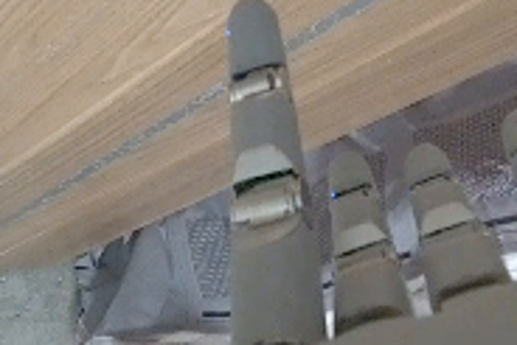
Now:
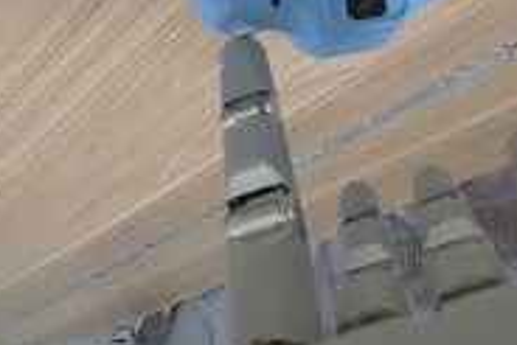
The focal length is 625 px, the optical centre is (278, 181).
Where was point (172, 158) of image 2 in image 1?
[119, 57]
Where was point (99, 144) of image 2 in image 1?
[42, 36]
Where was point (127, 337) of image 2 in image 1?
[88, 265]
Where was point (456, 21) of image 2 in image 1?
out of view
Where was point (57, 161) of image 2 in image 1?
[0, 54]
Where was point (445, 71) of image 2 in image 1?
out of view
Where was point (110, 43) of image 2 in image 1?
out of view
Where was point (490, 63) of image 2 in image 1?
out of view
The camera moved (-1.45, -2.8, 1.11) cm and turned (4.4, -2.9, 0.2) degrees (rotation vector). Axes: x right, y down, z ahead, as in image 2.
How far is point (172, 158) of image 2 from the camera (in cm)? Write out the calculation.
In image 1: (119, 57)
Lens distortion: small, but non-square pixels can throw off triangulation
Depth ≈ 39.7 cm
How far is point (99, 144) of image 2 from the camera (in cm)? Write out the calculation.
In image 1: (42, 36)
Lens distortion: small, but non-square pixels can throw off triangulation
Depth ≈ 35.4 cm
